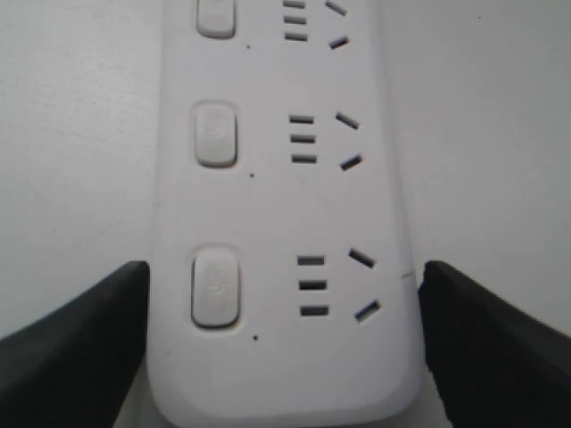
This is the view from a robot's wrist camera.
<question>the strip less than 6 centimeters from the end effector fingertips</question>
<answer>Yes.</answer>
